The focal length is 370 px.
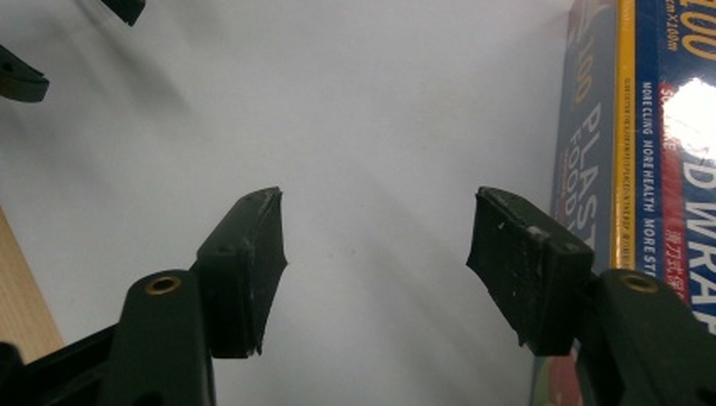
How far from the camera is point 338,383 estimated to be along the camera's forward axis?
14.2 centimetres

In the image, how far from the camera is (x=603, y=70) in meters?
0.143

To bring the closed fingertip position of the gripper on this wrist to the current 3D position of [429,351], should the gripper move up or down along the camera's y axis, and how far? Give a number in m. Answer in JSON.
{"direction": "down", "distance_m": 0.049}

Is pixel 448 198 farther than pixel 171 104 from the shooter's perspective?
No

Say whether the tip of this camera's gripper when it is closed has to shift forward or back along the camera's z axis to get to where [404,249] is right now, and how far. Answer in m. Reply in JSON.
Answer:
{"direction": "forward", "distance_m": 0.050}

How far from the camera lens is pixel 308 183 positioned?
7.15 inches

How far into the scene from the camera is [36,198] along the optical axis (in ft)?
0.645

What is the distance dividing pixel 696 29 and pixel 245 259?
17.5cm

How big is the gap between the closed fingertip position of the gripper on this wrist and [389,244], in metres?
0.053

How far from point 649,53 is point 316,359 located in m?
0.169

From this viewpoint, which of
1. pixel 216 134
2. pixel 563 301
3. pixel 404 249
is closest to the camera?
pixel 563 301

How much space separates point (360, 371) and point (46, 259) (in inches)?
6.43

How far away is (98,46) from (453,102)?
23.9cm

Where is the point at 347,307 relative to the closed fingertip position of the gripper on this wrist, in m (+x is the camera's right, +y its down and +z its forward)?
(-0.013, 0.035, 0.042)

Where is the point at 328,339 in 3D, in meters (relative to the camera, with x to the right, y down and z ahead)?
(-0.011, 0.055, 0.149)

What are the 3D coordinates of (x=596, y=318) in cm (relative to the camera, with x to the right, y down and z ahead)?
(4.6, 2.2, 6.9)

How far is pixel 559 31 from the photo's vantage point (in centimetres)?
20.7

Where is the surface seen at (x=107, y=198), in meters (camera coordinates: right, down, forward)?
(-0.131, -0.003, 0.192)

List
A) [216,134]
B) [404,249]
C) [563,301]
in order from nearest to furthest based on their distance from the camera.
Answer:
[563,301]
[404,249]
[216,134]

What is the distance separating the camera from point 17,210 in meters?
0.194

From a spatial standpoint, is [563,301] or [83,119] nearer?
[563,301]

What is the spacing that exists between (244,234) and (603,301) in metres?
0.071

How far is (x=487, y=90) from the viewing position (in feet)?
0.639

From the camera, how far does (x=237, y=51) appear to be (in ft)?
0.753

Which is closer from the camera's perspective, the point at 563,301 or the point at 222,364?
the point at 563,301

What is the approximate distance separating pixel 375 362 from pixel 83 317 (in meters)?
0.133

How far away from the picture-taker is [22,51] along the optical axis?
0.251 m
